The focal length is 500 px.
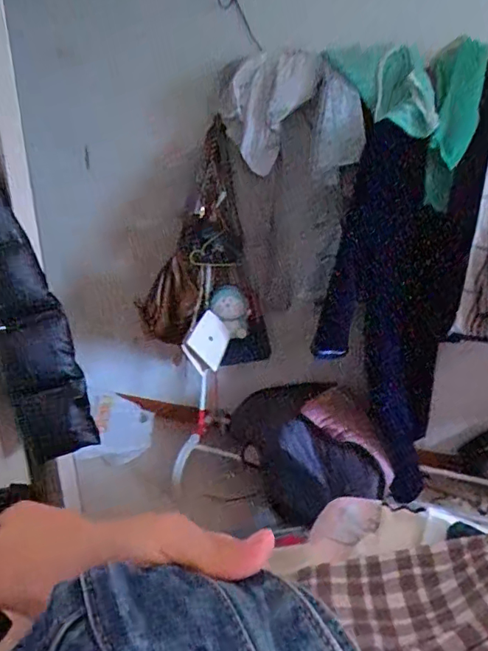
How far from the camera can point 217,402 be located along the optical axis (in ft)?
6.433

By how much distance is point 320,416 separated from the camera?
172.8 centimetres

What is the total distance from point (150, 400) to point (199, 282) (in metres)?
0.611

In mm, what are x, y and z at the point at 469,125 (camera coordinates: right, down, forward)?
(642, -571, 1418)

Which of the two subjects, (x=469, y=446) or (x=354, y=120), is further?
(x=469, y=446)

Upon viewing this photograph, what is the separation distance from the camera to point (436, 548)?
0.809m

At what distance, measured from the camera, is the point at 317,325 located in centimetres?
180.8

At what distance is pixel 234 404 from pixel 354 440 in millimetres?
521

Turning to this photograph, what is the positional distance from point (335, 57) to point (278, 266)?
2.214 feet

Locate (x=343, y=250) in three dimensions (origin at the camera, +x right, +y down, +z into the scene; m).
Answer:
(0.341, -0.256, 1.700)

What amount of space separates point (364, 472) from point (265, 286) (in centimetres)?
70.4

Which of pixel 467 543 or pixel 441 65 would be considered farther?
pixel 441 65

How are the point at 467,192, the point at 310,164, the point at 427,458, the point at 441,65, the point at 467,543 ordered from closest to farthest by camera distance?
1. the point at 467,543
2. the point at 441,65
3. the point at 467,192
4. the point at 310,164
5. the point at 427,458

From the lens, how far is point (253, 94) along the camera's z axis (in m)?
1.659

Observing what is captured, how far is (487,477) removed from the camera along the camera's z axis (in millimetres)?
1779

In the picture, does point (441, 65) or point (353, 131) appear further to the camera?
point (353, 131)

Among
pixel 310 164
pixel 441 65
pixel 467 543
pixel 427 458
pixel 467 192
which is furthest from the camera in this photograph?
pixel 427 458

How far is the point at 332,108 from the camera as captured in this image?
1593mm

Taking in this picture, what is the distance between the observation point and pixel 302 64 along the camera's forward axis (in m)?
1.528

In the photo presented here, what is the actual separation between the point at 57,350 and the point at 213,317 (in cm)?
90.3

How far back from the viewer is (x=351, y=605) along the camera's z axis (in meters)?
0.758

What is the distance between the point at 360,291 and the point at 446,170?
0.474 meters

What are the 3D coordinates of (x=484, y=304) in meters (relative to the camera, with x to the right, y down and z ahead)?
(0.729, -0.064, 1.505)
